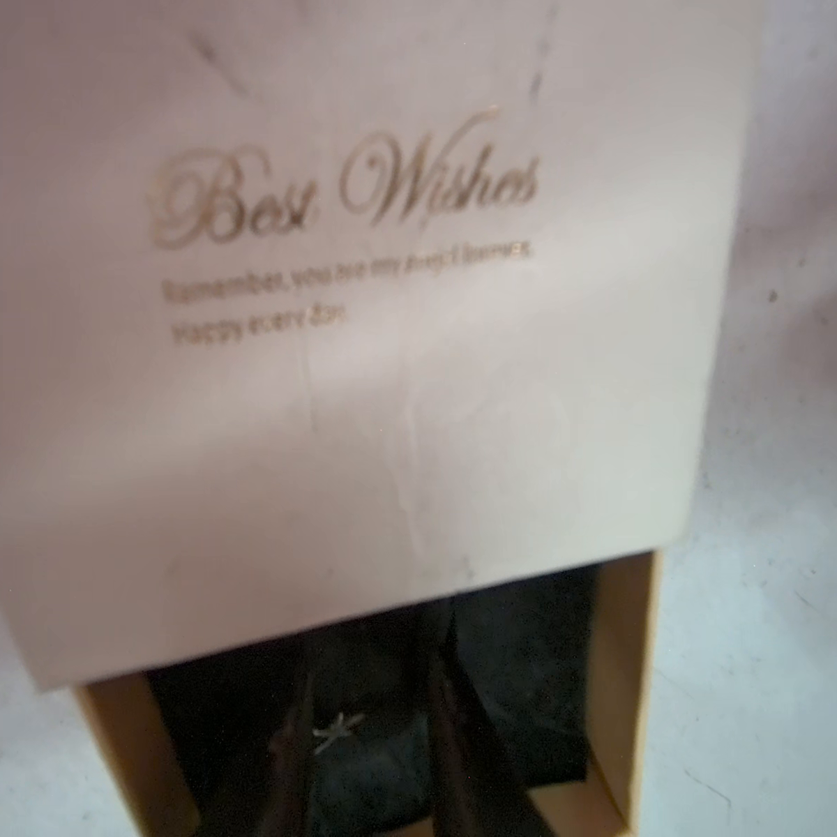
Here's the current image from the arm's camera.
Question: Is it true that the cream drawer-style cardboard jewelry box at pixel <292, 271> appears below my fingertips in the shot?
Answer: No.

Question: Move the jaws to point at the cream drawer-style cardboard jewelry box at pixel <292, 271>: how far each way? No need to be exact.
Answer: Go 0.01 m left and 0.08 m up.

